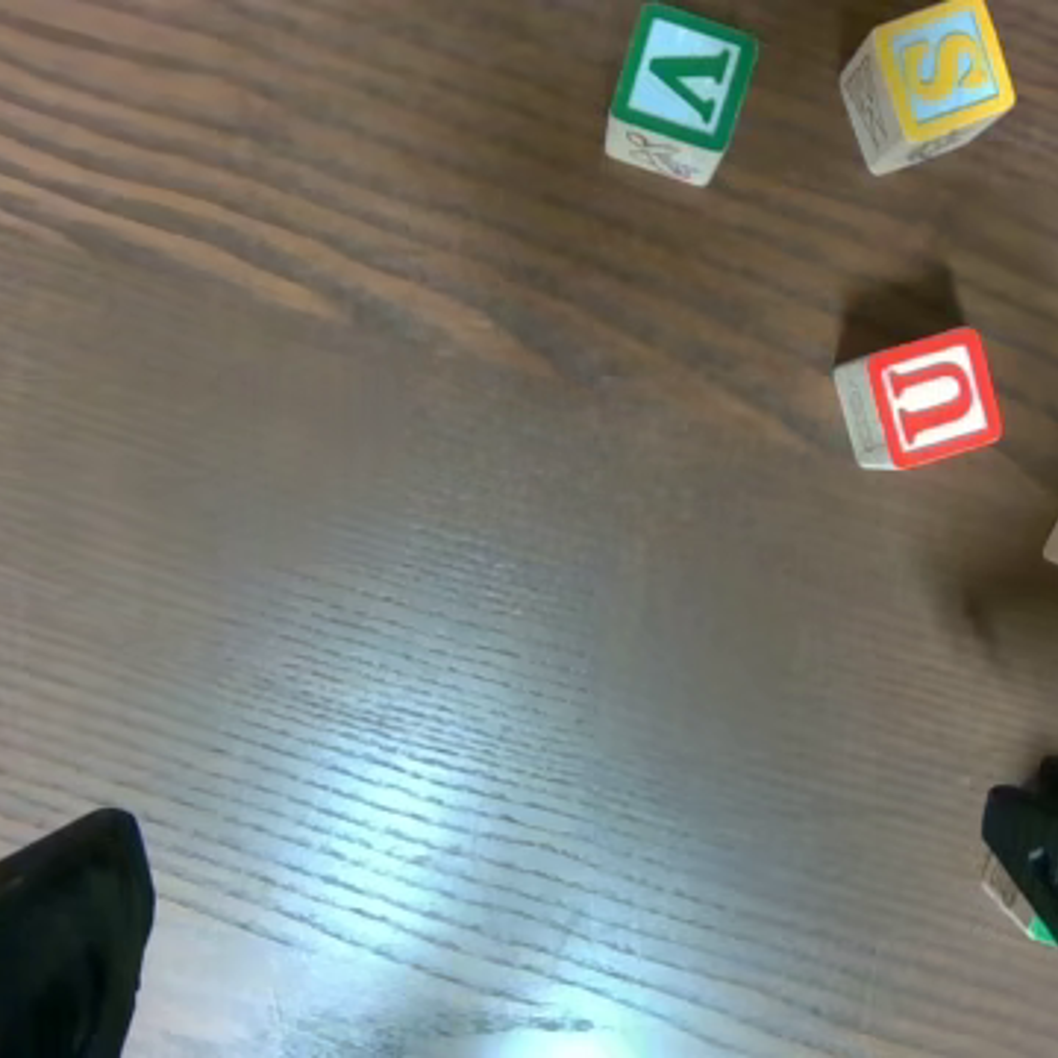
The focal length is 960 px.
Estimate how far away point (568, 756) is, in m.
0.277
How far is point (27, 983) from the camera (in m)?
0.081
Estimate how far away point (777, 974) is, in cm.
28.4
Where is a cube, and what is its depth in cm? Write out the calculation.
Pixel: (930, 92)
Opposite edges: (847, 109), (1003, 57)
Size in pixels = √((1003 − 847)² + (109 − 57)²) = 164 px
True size ≈ 4.0 cm
Depth = focal length × true size / size in pixels = 960 × 4.0 / 164 = 23.4 cm
